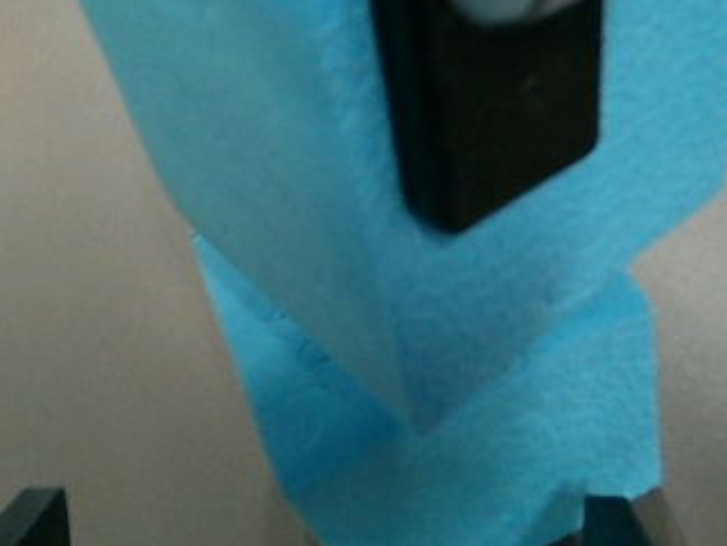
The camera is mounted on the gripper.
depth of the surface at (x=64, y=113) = 323 mm
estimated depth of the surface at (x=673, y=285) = 202 mm
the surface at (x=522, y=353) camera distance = 115 mm
